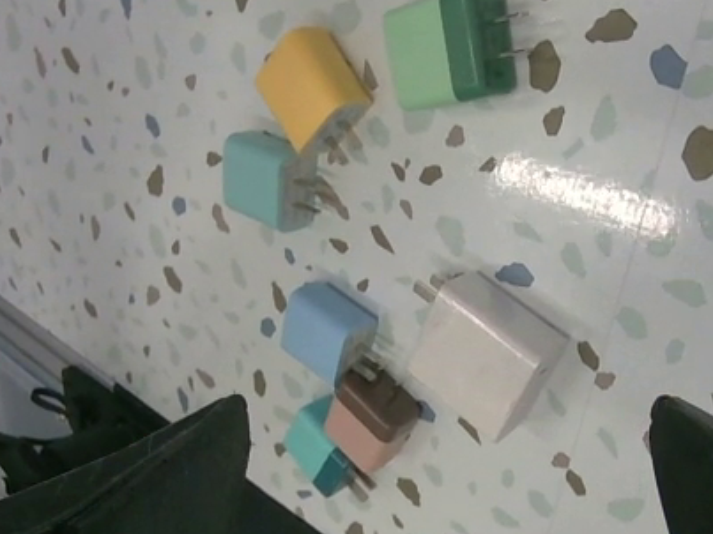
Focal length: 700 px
Side of the white plug at (485, 354) with respect to the end effector: left or right? right
Would moving the gripper 80 millimeters in its pointing direction leave it still before the white plug at (485, 354)? Write 1 for yes and 0 for no. 1
State the lateral offset of the green block at (446, 41) with respect to the gripper tips. (in millimeters) 2 left
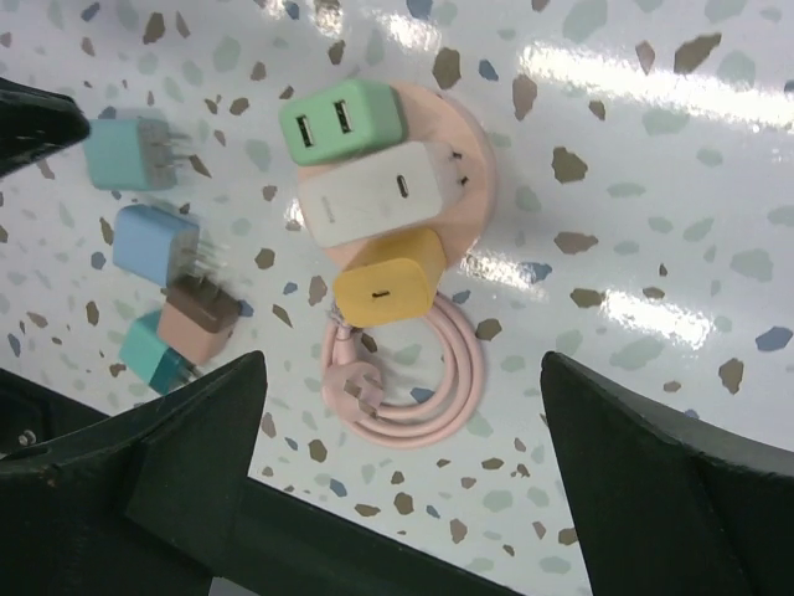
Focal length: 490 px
Side of the green plug at (351, 118) with respect to the end effector: left or right? left
Would moving the gripper 90 millimeters in its pointing direction leave it still before the yellow adapter at (387, 284)? Write 1 for yes and 0 for no. 0
State the lateral offset of the yellow adapter at (387, 284) with respect to the gripper tips. (in millimeters) 7 left
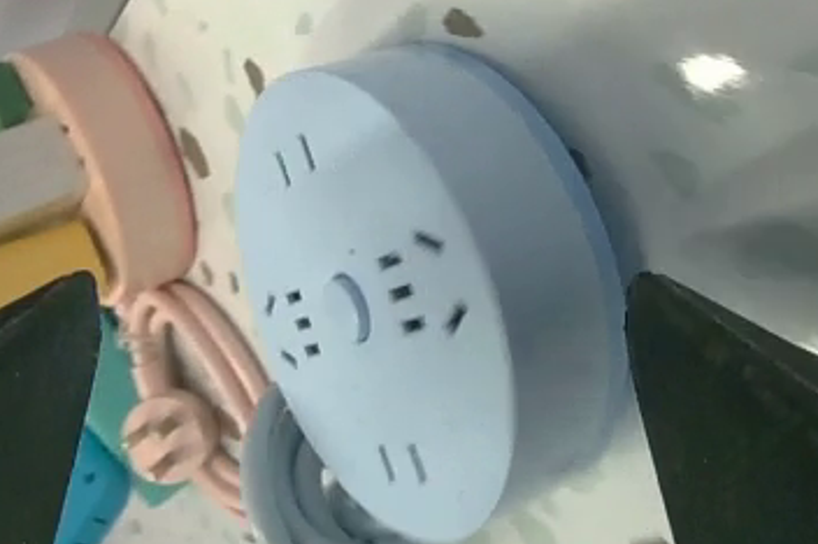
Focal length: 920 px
Side of the blue plug at (96, 500) with respect to the end effector: left or right? left
Would moving the gripper 100 millimeters in its pointing direction leave it still before the blue plug at (96, 500)? Write 1 for yes and 0 for no. 0
